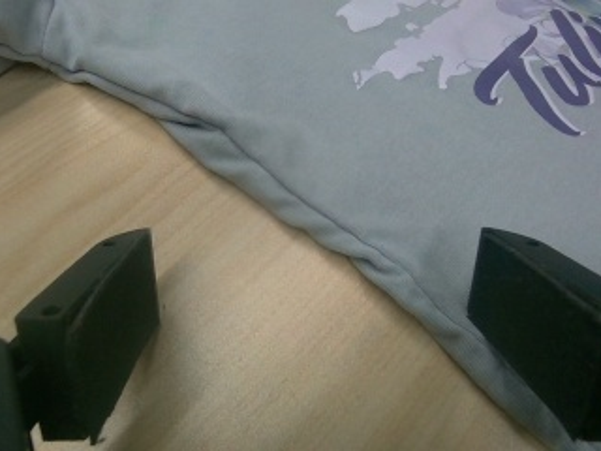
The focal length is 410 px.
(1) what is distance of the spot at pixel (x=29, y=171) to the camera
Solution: 11.8 centimetres.
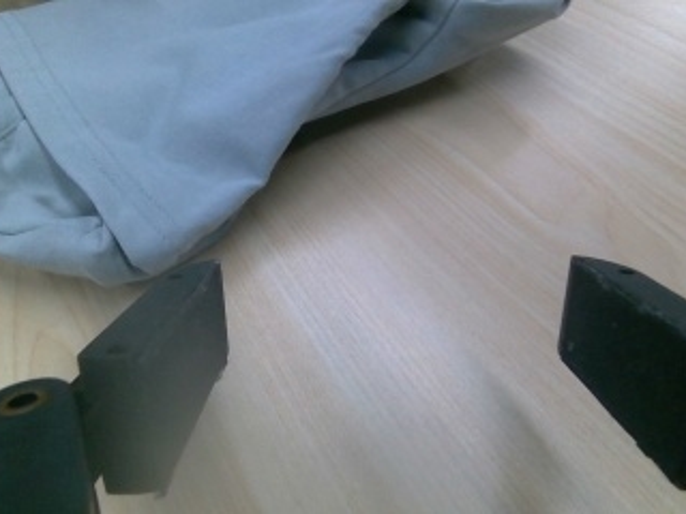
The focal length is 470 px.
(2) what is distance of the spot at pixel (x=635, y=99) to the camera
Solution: 19.5 centimetres.
